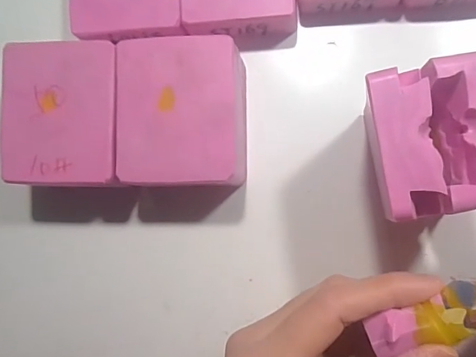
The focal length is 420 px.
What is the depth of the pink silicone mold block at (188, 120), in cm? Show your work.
Edges: (180, 36), (180, 186)
True span ≈ 7.5 cm
Span in the image = 186 - 36 = 150 px
Distance from the camera = focal length * true span / span in the image = 420 * 7.5 / 150 = 21.0 cm
